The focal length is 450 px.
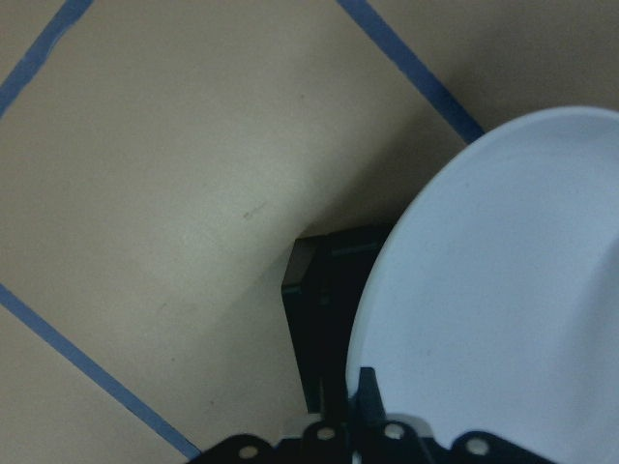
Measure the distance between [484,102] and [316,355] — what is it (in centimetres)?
14.4

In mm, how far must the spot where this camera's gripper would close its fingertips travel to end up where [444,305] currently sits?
63

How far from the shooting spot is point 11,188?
9.35 inches

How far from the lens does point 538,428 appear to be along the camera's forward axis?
21.6cm

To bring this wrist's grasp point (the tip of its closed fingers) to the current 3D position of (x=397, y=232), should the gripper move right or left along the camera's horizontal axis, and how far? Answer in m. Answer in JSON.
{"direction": "right", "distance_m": 0.021}

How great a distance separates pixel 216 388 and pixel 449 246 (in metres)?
0.16

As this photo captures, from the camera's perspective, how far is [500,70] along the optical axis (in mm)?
215

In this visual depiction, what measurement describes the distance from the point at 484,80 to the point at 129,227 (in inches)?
7.70

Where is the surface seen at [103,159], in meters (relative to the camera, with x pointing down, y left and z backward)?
(-0.037, 0.109, -0.231)

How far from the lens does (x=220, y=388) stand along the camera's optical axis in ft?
0.87

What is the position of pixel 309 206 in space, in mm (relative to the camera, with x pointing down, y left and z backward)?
(-13, 3, -238)

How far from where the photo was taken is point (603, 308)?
21.6 centimetres

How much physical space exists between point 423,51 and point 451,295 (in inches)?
4.58

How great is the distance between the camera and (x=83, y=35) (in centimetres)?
22.0

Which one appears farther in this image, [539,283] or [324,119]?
[324,119]

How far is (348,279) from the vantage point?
0.20 m

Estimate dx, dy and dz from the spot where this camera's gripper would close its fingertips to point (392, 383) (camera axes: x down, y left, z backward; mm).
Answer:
(6, -21, -28)

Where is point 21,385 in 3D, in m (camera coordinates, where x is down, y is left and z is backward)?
(0.093, 0.175, -0.267)

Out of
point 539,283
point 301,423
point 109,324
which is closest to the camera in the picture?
point 301,423

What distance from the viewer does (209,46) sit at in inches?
8.65

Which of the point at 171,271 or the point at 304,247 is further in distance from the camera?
the point at 171,271

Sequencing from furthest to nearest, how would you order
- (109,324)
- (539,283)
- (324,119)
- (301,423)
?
1. (109,324)
2. (324,119)
3. (539,283)
4. (301,423)

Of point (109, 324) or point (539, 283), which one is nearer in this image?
point (539, 283)

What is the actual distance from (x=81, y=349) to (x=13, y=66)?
157mm

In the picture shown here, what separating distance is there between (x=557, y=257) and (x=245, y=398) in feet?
0.61

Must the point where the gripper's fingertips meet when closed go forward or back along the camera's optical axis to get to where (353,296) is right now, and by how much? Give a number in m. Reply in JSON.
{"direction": "forward", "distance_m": 0.041}

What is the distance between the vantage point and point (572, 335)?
0.22 meters
